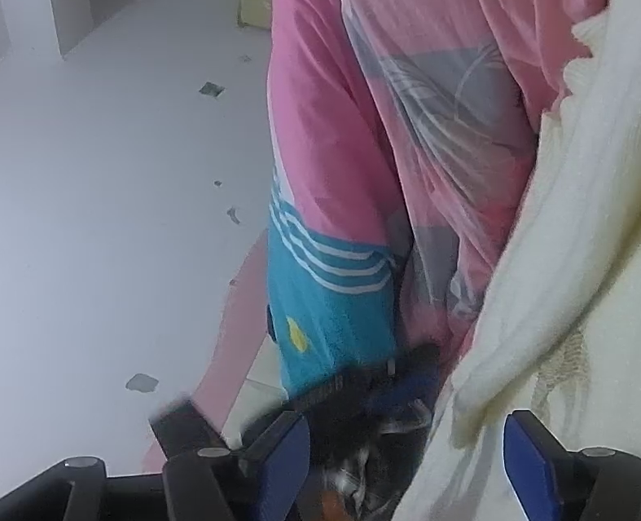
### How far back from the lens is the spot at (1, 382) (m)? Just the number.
1.53

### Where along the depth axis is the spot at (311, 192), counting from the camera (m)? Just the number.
0.75

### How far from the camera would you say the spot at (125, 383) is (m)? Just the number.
1.55

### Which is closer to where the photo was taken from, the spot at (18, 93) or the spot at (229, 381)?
spot at (229, 381)

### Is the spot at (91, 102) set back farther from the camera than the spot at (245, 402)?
Yes.

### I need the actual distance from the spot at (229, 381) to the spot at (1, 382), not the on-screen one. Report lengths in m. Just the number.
0.67

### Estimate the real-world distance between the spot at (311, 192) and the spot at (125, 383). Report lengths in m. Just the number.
1.04

